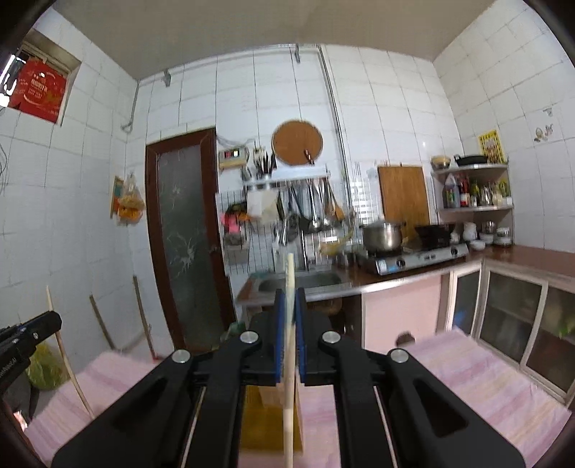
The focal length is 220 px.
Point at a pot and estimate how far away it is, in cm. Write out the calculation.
Location: (383, 235)
Edge pixels: (382, 219), (382, 251)
Span in the image = 251 - 219 = 32 px
True span: about 17.8 cm
Distance = focal length * true span / span in the image = 220 * 17.8 / 32 = 122.4 cm
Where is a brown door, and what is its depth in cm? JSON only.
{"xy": [187, 237], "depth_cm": 157.0}
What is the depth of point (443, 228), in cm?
114.2
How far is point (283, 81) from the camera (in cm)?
148.4
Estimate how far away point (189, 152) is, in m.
1.523
